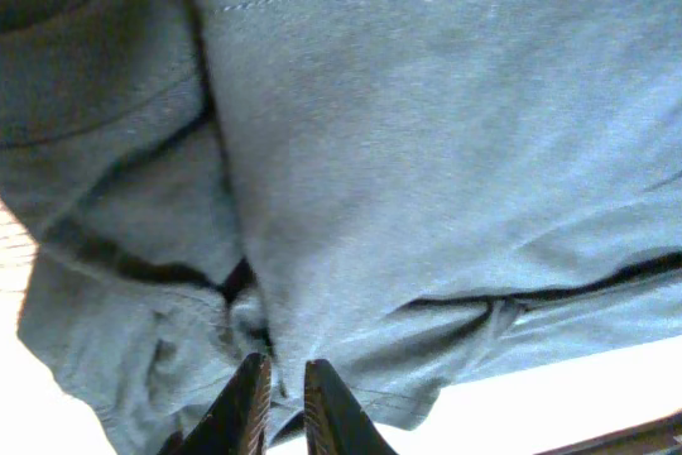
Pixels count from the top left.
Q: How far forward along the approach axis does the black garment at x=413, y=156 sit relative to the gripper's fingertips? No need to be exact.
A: 6 cm
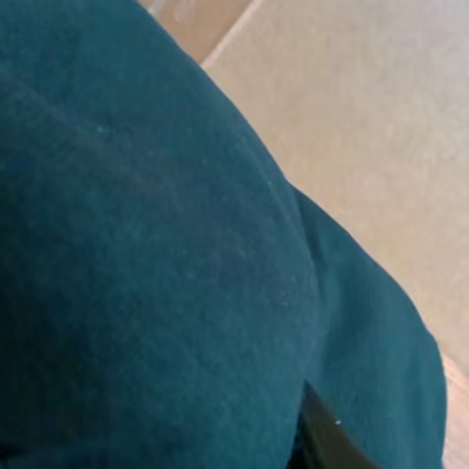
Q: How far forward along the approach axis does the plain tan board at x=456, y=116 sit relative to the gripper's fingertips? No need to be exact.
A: 30 cm
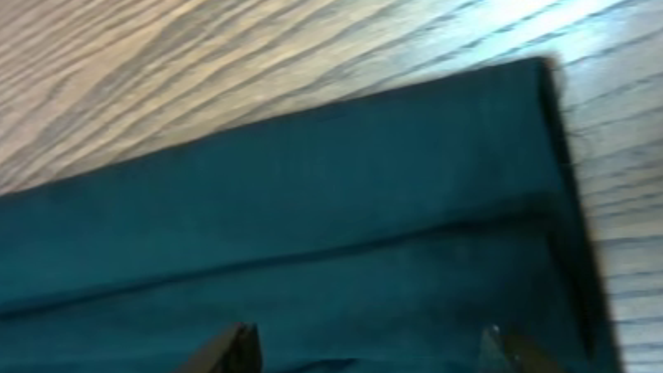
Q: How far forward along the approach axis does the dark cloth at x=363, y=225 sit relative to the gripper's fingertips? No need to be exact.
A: 10 cm
